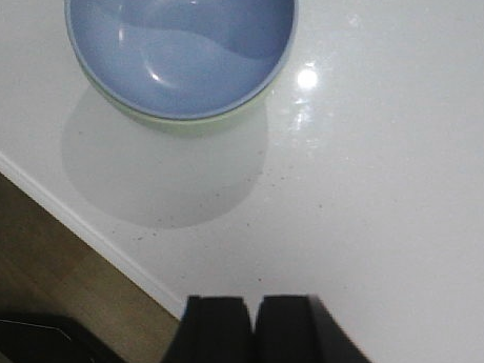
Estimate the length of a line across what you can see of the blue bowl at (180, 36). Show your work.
Real size ≈ 12.9 cm
Edge pixels: (69, 38), (291, 38)
Apparent size = 291 − 69 = 222 px
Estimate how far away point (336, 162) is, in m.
0.357
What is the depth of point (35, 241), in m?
1.126
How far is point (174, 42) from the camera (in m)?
0.361
